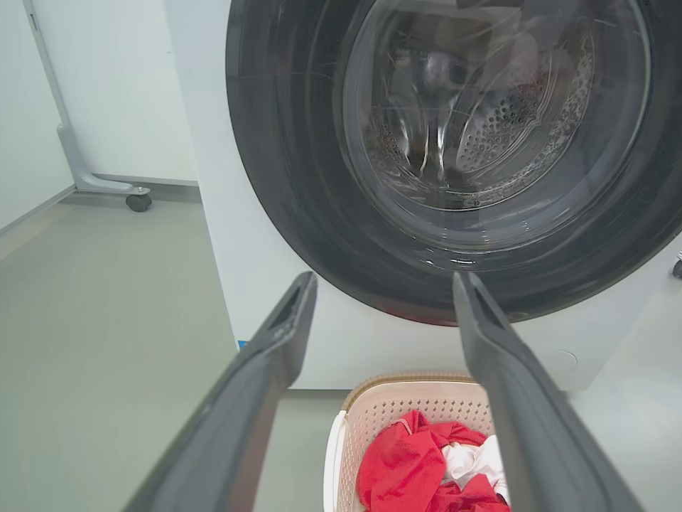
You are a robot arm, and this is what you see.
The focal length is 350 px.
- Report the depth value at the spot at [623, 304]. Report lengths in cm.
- The spot at [623, 304] sits about 42.9 centimetres away.
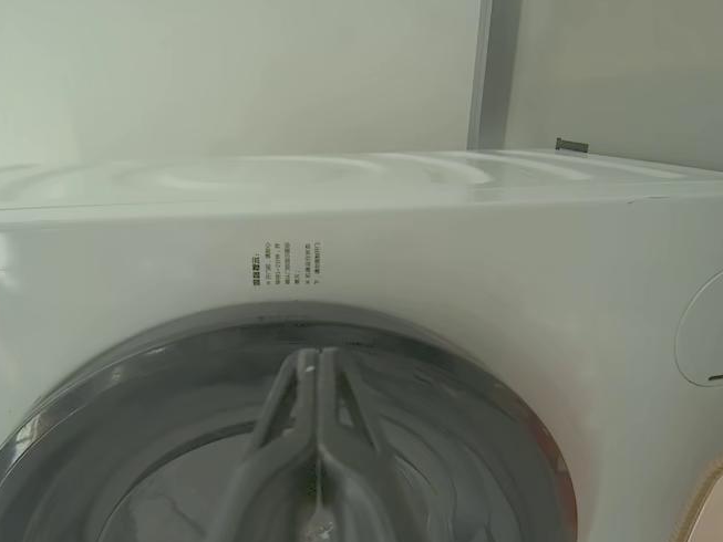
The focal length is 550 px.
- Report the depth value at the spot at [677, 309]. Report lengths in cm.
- The spot at [677, 309] sits about 42.1 centimetres away.
